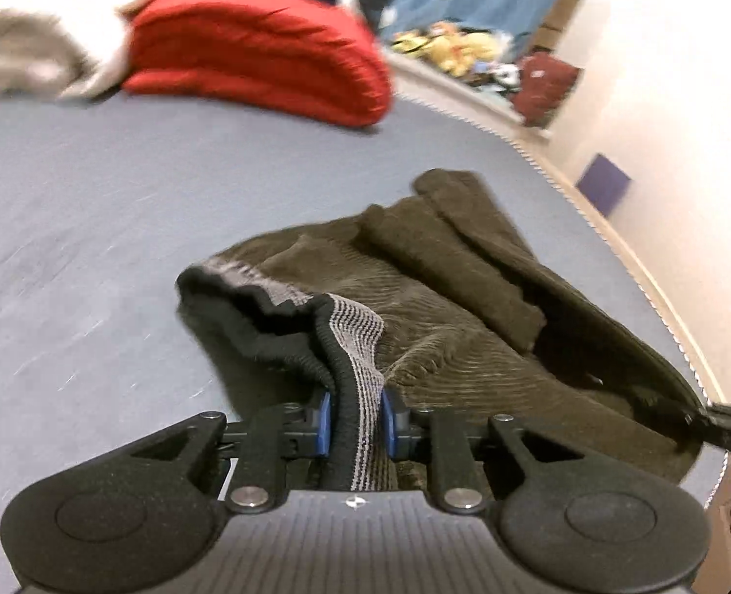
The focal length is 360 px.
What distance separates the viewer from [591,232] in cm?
102.7

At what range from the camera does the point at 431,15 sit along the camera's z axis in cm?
144.6

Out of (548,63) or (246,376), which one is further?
(548,63)

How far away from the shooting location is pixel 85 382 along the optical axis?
21.6 cm

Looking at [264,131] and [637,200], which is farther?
[637,200]

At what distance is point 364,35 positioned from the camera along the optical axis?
0.65 m

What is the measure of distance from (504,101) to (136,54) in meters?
1.44

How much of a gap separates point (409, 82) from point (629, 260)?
0.99m

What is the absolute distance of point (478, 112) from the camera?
4.352 ft

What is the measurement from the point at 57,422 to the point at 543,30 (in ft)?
8.14

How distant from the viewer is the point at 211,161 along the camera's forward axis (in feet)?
1.58

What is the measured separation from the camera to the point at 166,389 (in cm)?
24.5

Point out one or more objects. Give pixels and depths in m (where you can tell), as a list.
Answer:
- grey-blue quilted mattress (100,231): 0.316 m
- grey-and-black knitted waistband (354,332)

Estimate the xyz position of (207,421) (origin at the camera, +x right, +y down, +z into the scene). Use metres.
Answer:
(-0.043, 0.033, 0.088)

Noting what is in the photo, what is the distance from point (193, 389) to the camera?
0.26 metres

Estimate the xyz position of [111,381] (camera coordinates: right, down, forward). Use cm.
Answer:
(-19.7, 6.4, 22.8)

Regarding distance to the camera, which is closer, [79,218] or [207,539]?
[207,539]

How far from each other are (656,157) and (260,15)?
155.9 centimetres
